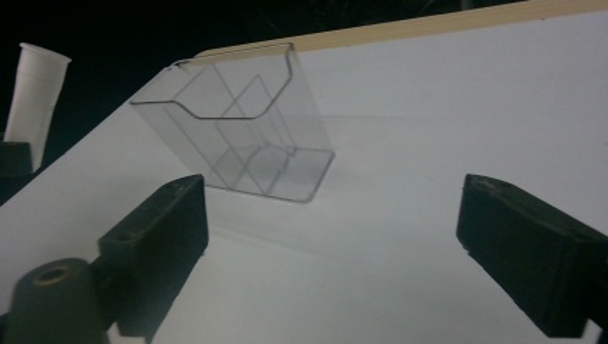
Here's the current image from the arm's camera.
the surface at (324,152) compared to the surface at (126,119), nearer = the surface at (324,152)
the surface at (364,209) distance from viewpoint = 22 cm
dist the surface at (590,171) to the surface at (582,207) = 3 cm
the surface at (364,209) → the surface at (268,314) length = 9 cm
